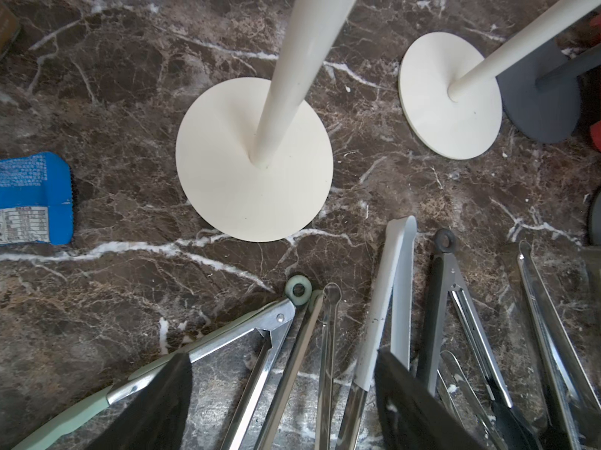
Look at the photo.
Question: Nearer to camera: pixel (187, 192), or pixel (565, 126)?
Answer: pixel (187, 192)

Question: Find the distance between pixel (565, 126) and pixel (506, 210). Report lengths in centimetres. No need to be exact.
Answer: ~15 centimetres

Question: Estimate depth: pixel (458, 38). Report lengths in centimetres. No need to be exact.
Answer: ~31 centimetres

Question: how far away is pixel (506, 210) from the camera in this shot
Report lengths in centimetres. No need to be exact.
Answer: ~31 centimetres

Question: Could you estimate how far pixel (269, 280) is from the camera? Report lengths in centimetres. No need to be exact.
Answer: ~22 centimetres

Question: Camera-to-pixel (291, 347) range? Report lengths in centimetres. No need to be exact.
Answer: ~22 centimetres

